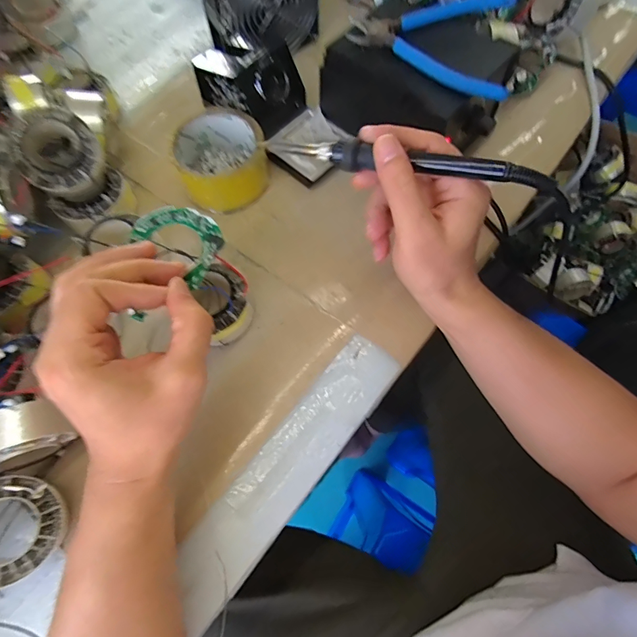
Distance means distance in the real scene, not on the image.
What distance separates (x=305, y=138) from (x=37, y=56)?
324 millimetres

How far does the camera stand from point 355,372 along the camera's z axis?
33.9 cm

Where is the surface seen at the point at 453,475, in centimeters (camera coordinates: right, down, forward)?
(17.2, 20.0, 51.5)

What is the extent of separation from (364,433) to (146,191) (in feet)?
2.255

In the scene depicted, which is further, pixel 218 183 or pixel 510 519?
pixel 510 519

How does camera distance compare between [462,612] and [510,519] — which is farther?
[510,519]

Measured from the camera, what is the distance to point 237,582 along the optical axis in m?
0.294

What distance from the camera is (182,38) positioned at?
49.5 cm

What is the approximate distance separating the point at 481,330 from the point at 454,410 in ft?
0.869

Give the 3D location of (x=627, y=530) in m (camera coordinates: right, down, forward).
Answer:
(0.259, 0.178, 0.338)

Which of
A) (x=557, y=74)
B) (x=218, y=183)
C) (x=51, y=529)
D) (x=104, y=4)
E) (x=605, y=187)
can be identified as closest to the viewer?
(x=51, y=529)

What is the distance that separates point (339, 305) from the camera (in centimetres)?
36.0

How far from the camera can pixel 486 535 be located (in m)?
0.469

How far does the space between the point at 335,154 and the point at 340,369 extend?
0.552ft

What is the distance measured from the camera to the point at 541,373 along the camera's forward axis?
0.318 meters

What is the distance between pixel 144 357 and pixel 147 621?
0.147 m

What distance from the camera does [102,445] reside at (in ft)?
0.743

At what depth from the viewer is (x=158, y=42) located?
497mm

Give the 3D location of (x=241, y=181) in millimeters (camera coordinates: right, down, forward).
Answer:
(-72, -128, 376)

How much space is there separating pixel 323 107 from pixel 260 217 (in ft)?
0.429

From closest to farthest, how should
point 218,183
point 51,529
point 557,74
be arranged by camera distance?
point 51,529 → point 218,183 → point 557,74

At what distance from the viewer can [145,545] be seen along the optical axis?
9.04 inches

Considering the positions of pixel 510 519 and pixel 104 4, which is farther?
pixel 104 4
